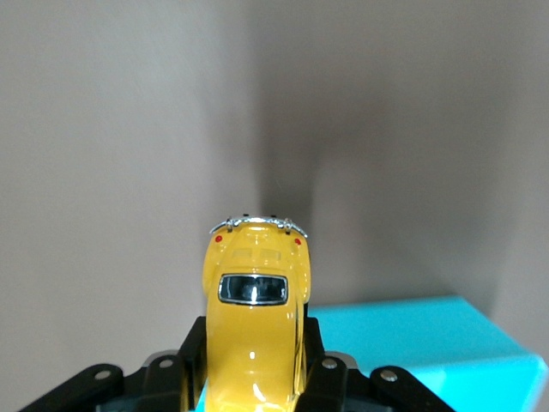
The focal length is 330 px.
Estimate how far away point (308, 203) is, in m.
0.314
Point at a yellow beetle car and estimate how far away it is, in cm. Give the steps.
Pixel: (256, 278)
Endpoints: (207, 313), (304, 313)
Span in the image = 304 - 207 = 97 px
Physical span: about 3.8 cm
Depth = focal length * physical span / span in the image = 330 * 3.8 / 97 = 12.9 cm
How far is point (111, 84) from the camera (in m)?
0.255
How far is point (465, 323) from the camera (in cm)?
33.9
